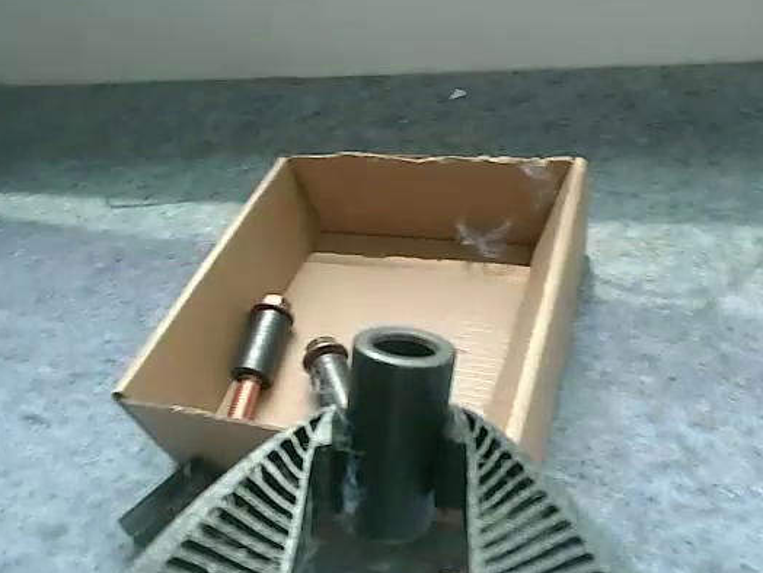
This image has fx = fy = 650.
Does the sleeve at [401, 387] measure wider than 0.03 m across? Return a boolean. False
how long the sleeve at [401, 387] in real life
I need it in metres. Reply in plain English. Measured along its longest side, the sleeve at [401, 387] is about 0.037 m.
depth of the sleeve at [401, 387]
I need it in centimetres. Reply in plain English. The z-distance from the camera to the sleeve at [401, 387] is 10.2 cm.
